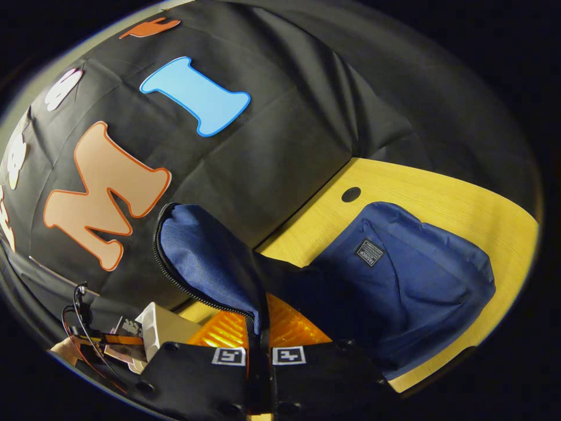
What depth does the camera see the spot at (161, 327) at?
276 millimeters
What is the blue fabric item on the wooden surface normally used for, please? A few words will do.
Carrying or storing belongings
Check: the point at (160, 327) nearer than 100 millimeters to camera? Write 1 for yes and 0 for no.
0
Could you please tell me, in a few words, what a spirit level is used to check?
Whether a surface is level or plumb
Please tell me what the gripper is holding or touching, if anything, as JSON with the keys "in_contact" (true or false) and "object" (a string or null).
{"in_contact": true, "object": "the zippered flap of a blue fabric bag"}
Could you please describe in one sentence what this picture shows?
A fisheye view from a gripper shows a blue fabric bag on a light wooden surface, with black cloth behind it decorated with large colourful letters.
